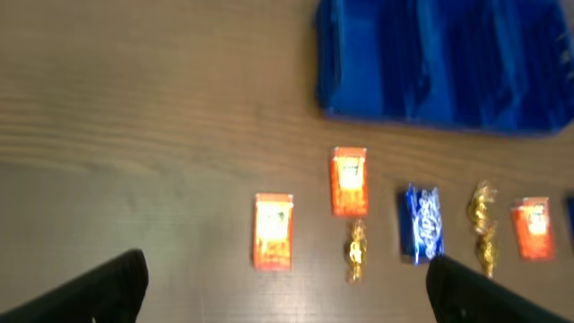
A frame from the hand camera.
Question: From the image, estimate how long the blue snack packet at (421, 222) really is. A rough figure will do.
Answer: 3 inches

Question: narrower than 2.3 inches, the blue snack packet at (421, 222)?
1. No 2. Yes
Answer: 2

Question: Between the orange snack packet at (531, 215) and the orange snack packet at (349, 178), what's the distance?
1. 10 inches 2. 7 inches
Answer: 1

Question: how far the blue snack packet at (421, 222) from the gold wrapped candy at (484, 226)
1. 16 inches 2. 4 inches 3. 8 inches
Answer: 2

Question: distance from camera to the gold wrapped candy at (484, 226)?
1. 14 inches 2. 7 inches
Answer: 1

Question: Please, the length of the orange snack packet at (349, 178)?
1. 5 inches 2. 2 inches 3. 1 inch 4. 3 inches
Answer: 4

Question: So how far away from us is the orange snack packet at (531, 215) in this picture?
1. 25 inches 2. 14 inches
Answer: 2

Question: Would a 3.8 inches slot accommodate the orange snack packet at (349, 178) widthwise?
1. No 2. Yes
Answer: 2

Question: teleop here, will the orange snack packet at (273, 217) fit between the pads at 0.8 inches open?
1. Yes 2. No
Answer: 2

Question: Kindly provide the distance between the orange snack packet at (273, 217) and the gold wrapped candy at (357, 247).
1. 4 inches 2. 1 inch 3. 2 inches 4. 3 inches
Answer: 1

